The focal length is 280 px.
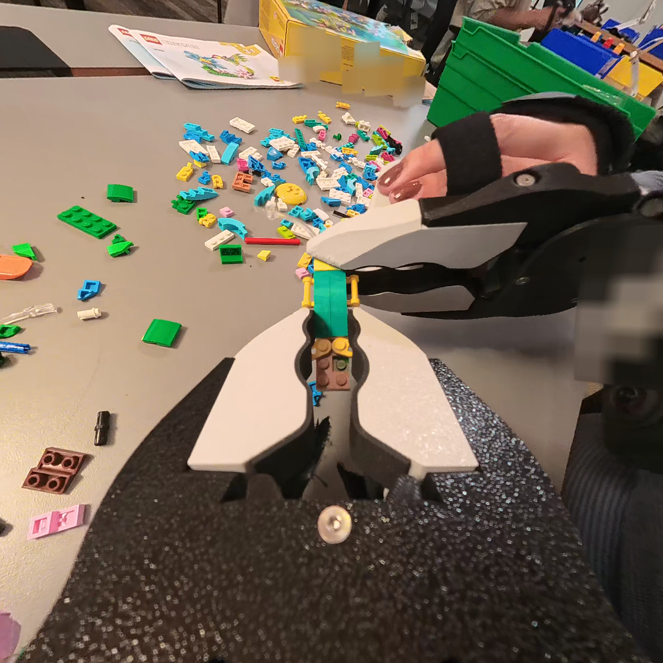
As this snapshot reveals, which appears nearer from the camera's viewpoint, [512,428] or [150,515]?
[150,515]

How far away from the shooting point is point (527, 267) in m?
0.126

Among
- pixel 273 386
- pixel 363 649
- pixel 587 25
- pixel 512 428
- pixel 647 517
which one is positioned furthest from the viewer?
pixel 587 25

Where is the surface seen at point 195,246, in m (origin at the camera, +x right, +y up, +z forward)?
(-0.106, 0.067, 0.219)

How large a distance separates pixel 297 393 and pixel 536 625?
0.202ft

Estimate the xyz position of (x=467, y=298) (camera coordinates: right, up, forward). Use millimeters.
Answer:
(76, 18, 156)

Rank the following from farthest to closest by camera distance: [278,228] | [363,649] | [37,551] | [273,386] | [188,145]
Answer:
[188,145] → [278,228] → [37,551] → [273,386] → [363,649]

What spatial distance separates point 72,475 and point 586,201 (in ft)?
0.779

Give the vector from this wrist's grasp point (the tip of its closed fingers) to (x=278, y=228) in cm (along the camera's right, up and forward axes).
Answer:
(-4.8, 8.3, 10.6)

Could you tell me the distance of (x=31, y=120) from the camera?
243mm

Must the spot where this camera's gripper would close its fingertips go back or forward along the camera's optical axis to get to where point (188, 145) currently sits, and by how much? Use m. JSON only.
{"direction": "forward", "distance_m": 0.134}

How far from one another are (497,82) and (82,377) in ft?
2.018

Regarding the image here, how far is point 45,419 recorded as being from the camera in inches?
5.38

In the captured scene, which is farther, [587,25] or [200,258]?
[587,25]

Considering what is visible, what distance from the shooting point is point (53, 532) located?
0.117 metres

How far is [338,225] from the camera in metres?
0.128

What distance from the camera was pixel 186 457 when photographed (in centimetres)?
6.4

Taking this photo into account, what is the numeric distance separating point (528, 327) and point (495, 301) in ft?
0.533

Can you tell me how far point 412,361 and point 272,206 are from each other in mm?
229

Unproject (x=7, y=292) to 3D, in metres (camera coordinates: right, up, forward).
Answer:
(-0.190, 0.023, 0.163)

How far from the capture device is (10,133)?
0.749 ft

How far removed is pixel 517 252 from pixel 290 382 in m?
0.116

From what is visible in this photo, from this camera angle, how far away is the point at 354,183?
324mm

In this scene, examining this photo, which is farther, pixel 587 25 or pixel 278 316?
pixel 587 25

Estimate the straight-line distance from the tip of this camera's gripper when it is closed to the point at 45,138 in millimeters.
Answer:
303

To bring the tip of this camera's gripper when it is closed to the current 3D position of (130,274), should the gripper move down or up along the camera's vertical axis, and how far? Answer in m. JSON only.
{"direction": "up", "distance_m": 0.030}

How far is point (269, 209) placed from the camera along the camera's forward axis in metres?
0.265
